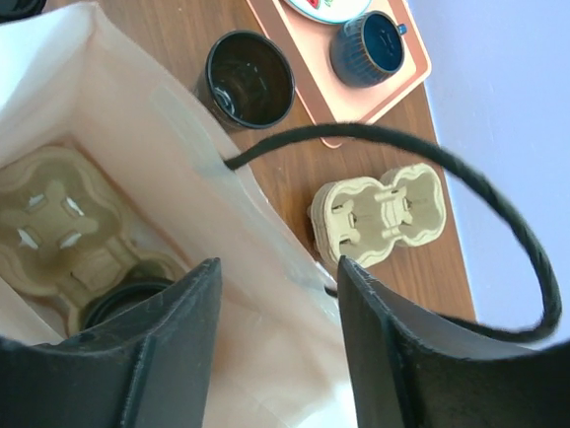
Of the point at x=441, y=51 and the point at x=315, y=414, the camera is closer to the point at x=315, y=414.
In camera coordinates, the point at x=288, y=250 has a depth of 17.8 centimeters.
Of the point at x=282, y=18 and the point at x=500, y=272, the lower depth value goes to the point at x=282, y=18.
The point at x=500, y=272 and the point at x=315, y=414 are 54.6 centimeters apart.
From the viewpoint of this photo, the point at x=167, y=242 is 38.5 centimeters away.
